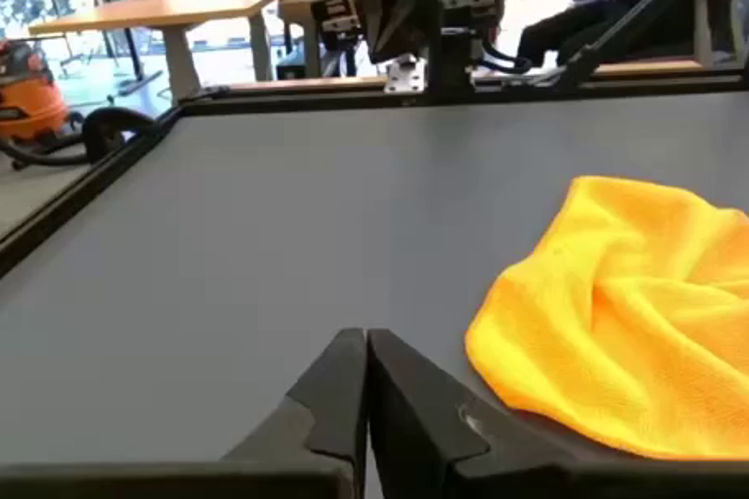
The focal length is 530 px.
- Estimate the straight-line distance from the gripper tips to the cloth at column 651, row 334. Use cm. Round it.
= 23
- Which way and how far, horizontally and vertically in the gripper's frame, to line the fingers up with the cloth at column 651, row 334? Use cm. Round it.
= right by 16, then down by 7
